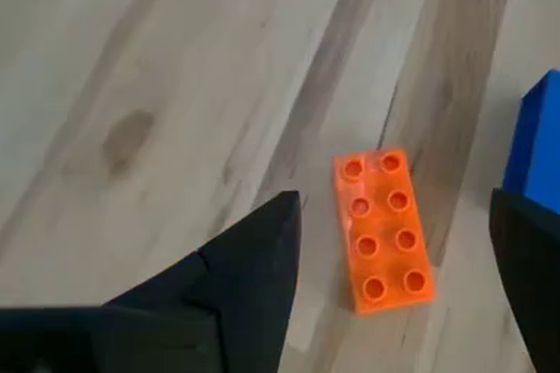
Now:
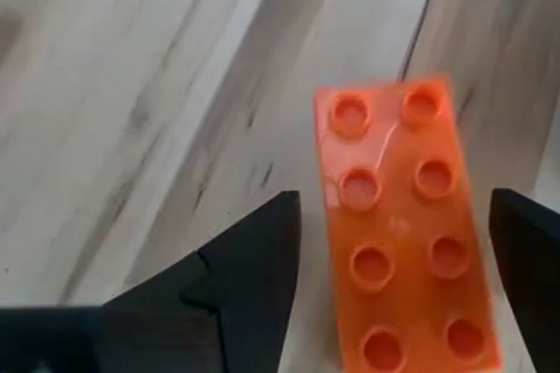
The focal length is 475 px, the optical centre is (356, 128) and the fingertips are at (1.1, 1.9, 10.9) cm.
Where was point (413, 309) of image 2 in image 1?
[389, 267]
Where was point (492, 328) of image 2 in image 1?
[429, 276]
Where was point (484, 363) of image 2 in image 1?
[425, 294]
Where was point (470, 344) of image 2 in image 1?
[417, 284]
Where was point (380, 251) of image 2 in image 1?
[371, 239]
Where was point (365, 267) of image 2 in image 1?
[363, 247]
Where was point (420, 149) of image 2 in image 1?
[390, 187]
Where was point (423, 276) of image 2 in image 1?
[394, 251]
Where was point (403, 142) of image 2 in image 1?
[381, 183]
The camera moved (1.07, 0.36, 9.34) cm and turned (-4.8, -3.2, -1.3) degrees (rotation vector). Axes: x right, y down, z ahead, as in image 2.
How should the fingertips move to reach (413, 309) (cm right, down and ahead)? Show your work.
Match in image 1: (389, 267)
Lens distortion: small
Corrected for the turn = (389, 267) rotated by (4.8, 3.2, 1.3) degrees = (412, 226)
Disparity in y = 226 - 309 = -83 px
Pixels from centre = 226 - 128 = 98 px
Depth = (focal length * move down - pixels from centre * move ahead) / disparity = (475 * 0.36 - 98 * 9.34) / (-83) = (171 - 915.32) / (-83) = -744.32 / (-83) = 9.0 cm
Right of the camera = (x - centre x) * depth / focal length = (413 - 356) * 9.0 / 475 = 1.1 cm
Down from the camera = (y - centre y) * depth / focal length = (309 - 128) * 9.0 / 475 = 3.4 cm
From the fingertips = (right, down, depth) - fingertips = (1.1, 3.4, 9.0) - (1.1, 1.9, 10.9) = (0.0, 1.5, -1.9) cm
Between the fingers? yes
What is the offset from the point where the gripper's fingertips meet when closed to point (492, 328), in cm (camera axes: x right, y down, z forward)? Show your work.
Match in image 1: (429, 276)
Lens distortion: small
Corrected for the turn = (429, 276) rotated by (4.8, 3.2, 1.3) degrees = (452, 236)
Disparity in y = 236 - 328 = -92 px
Pixels from centre = 236 - 128 = 108 px
Depth = (focal length * move down - pixels from centre * move ahead) / disparity = (475 * 0.36 - 108 * 9.34) / (-92) = (171 - 1008.72) / (-92) = -837.72 / (-92) = 9.1 cm
Right of the camera = (x - centre x) * depth / focal length = (492 - 356) * 9.1 / 475 = 2.6 cm
Down from the camera = (y - centre y) * depth / focal length = (328 - 128) * 9.1 / 475 = 3.8 cm
From the fingertips = (right, down, depth) - fingertips = (2.6, 3.8, 9.1) - (1.1, 1.9, 10.9) = (1.5, 1.9, -1.8) cm
Between the fingers? maybe
